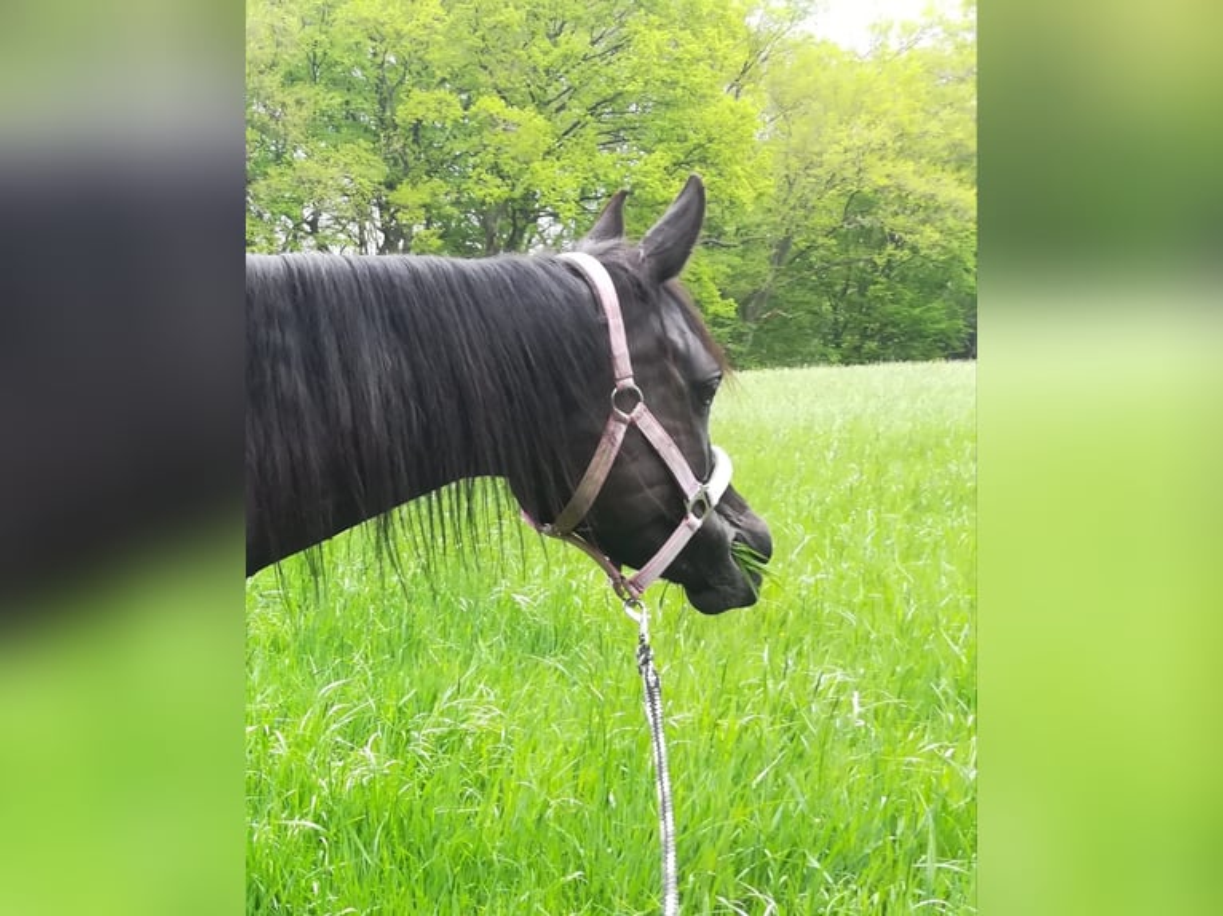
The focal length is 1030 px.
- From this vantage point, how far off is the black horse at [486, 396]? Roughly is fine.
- 1.5 m
